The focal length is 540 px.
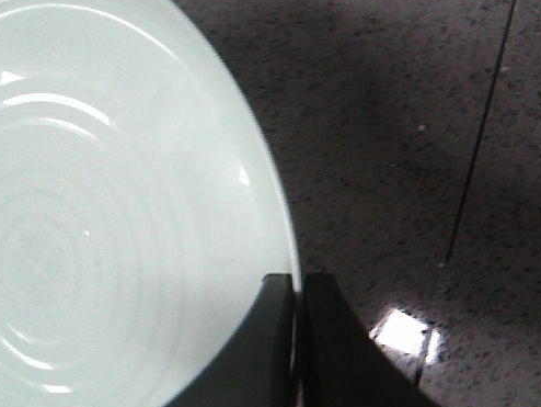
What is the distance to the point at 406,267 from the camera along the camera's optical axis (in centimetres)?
23.4

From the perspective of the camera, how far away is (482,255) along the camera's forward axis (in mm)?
224

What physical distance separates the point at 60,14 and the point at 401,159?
0.144m

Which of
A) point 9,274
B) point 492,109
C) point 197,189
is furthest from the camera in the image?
point 492,109

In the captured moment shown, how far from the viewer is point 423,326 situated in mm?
233

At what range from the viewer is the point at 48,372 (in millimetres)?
174

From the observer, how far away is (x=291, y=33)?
0.825 ft

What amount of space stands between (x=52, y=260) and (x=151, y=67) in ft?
0.223

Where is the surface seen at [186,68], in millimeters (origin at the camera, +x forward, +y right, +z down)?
(151, -23, -38)

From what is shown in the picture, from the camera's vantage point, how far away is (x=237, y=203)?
148 millimetres

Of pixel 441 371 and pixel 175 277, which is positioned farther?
pixel 441 371

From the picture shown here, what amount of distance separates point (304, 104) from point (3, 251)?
13.6cm

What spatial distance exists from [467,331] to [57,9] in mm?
195

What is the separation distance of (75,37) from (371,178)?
0.437 ft

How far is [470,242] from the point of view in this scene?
0.226 m

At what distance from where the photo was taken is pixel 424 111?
0.232m

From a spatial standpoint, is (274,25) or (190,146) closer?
(190,146)

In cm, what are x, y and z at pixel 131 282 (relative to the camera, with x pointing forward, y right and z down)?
(16.3, -4.0, 2.3)

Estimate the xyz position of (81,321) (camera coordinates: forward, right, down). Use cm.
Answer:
(17.0, -5.7, 3.5)

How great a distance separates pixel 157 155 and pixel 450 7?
149 mm

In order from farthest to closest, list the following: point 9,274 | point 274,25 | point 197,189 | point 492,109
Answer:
point 274,25 → point 492,109 → point 9,274 → point 197,189

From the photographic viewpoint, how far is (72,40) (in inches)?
6.45

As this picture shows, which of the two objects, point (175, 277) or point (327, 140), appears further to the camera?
point (327, 140)
